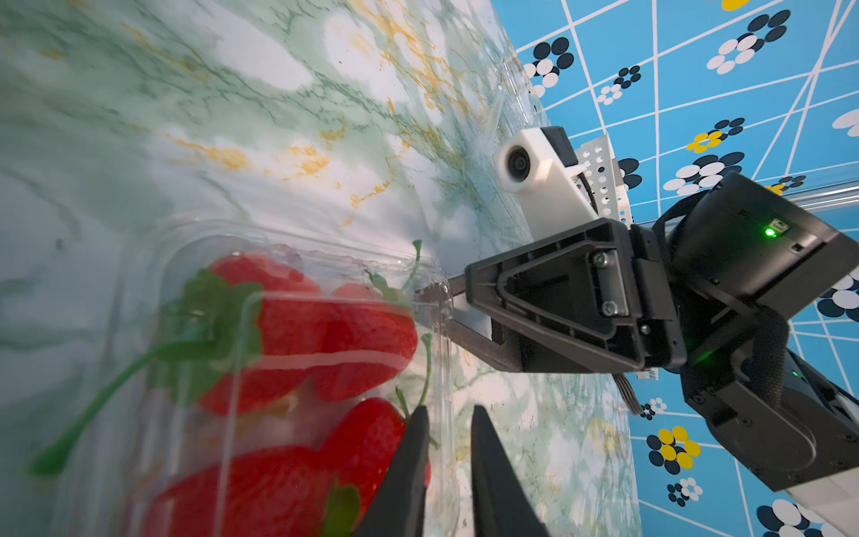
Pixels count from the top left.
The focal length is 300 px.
what's the in-plane offset to the container @ column 204, row 418 from the tool tip's line
7.1 cm left and 0.7 cm up, roughly.

find the forward offset of the shiny red strawberry @ column 386, row 351 from the fingertips along the gripper's pointing direction
3.5 cm more.

Work out how far left or right the shiny red strawberry @ column 386, row 351 is from the claw.
That's 2.5 cm left.

Give the depth of the container @ column 204, row 418 relative to the camera.
8.8 cm, roughly.

